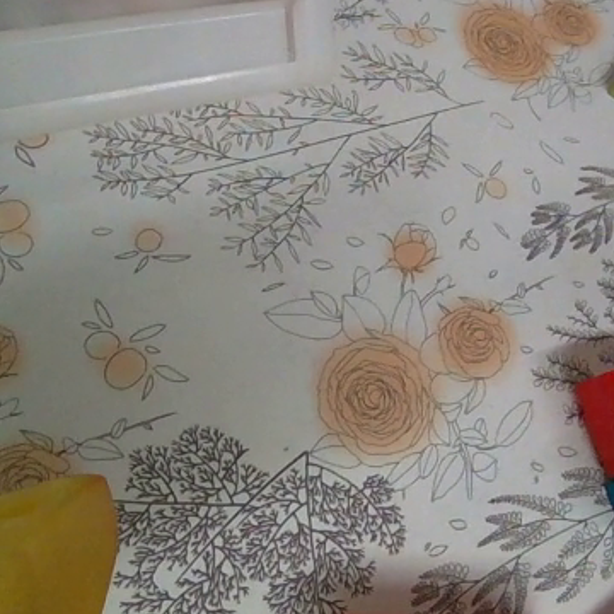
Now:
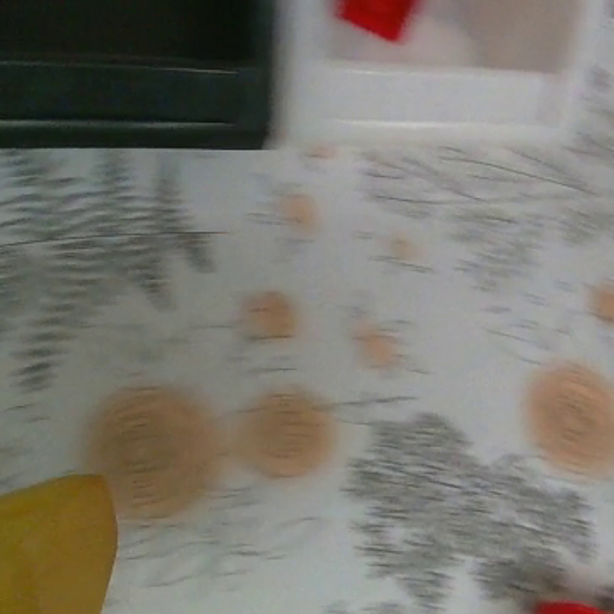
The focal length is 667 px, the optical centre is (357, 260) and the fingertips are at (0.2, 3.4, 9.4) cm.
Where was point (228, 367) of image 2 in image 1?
out of view
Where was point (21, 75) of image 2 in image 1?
out of view
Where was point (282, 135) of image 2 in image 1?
out of view
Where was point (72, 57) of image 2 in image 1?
out of view
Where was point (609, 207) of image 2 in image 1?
[403, 137]
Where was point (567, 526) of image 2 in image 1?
[372, 517]
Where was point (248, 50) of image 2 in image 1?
out of view
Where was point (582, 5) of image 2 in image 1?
out of view
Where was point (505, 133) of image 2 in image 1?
[258, 77]
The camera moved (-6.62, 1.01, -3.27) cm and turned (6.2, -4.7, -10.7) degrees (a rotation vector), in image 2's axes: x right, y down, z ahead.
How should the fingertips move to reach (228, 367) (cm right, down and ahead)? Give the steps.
Same point in image 1: out of view, so can't triangulate
Depth ≈ 21.3 cm
Right of the camera = (x − centre x) × depth / focal length = (228 − 357) × 21.3 / 667 = -4.1 cm
Down from the camera = (y − centre y) × depth / focal length = (367 − 260) × 21.3 / 667 = 3.4 cm
Offset = (right, down, depth) − fingertips = (-4.1, 3.4, 21.3) − (0.2, 3.4, 9.4) = (-4.3, 0.0, 11.9) cm
Between the fingers? no
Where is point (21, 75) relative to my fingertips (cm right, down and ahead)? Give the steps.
Same point in image 1: out of view, so can't triangulate
Depth ≈ 19.1 cm
Right of the camera = (x − centre x) × depth / focal length = (21 − 357) × 19.1 / 667 = -9.6 cm
Down from the camera = (y − centre y) × depth / focal length = (75 − 260) × 19.1 / 667 = -5.3 cm
Offset = (right, down, depth) − fingertips = (-9.6, -5.3, 19.1) − (0.2, 3.4, 9.4) = (-9.8, -8.7, 9.7) cm
Between the fingers? no
